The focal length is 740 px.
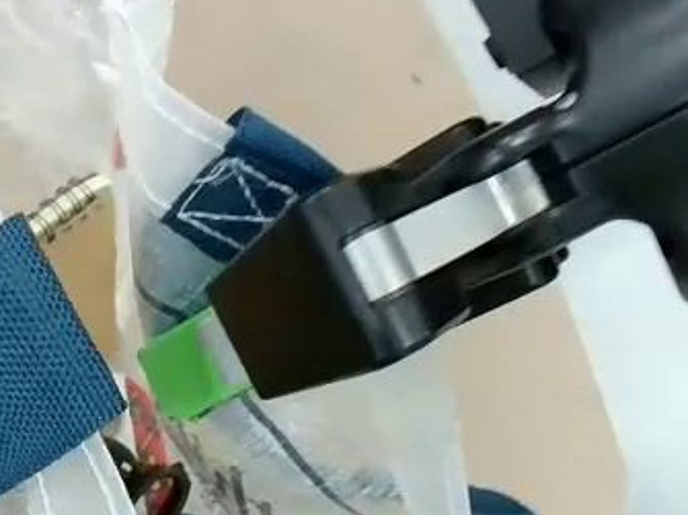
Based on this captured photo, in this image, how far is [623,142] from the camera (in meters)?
0.109

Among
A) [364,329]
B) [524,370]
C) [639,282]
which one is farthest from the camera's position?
[639,282]

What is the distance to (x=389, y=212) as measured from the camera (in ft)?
0.360

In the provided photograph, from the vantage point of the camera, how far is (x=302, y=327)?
0.113 m

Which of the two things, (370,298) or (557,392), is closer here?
(370,298)

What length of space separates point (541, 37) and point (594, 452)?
633 mm

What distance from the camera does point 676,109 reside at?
0.341 feet

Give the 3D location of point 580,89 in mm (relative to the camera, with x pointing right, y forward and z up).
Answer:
(37, 112, 27)

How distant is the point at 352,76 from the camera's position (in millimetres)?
606

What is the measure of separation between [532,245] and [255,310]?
0.153ft

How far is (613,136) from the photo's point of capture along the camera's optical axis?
109mm

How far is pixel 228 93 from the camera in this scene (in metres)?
0.518

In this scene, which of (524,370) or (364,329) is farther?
(524,370)

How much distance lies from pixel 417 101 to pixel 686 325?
27.12 inches

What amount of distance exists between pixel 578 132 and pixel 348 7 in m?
0.559

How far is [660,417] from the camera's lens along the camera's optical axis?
3.919ft

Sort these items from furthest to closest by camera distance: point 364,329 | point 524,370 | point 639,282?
point 639,282
point 524,370
point 364,329

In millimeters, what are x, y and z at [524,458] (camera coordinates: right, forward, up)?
(157, 606, -166)

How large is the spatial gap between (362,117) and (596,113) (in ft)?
1.629

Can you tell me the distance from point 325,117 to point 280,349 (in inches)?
18.47

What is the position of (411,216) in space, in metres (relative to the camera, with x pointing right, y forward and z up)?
(0.010, 0.109, 0.006)

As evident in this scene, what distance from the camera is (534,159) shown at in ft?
0.381

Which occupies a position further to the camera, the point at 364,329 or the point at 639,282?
the point at 639,282
